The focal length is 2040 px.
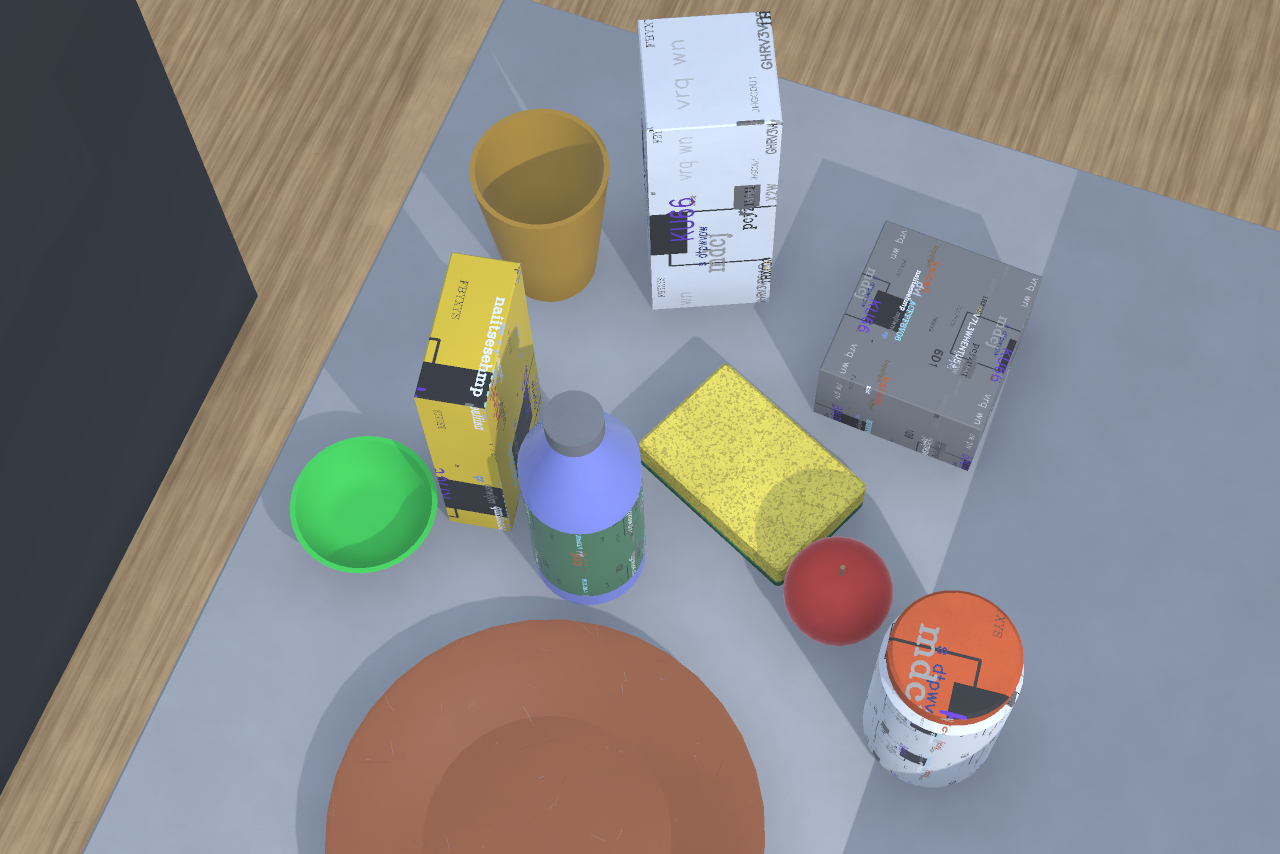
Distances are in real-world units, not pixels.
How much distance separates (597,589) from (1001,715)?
0.788 feet

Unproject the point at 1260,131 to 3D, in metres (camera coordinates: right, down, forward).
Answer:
(0.613, -0.292, 2.018)

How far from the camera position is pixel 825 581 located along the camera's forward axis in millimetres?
1091

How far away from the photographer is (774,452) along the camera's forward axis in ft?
3.776

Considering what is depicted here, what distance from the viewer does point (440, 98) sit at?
2055 millimetres

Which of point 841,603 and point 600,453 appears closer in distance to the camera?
point 600,453

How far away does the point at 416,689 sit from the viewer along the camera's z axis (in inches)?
43.61

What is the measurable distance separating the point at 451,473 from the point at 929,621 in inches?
10.68

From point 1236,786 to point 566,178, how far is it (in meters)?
0.507

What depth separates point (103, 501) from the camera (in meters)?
1.778

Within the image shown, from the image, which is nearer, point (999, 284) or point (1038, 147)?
point (999, 284)

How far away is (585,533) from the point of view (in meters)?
1.045

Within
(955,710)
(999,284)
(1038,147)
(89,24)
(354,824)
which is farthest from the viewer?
(1038,147)

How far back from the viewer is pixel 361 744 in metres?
1.094

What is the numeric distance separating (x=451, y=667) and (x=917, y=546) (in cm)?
27.1

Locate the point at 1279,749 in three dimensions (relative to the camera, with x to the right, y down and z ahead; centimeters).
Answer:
(34.5, 17.4, 110.4)

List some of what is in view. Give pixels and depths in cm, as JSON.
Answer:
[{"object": "box", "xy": [925, 344], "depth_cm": 114.3}]

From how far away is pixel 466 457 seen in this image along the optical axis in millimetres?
1074
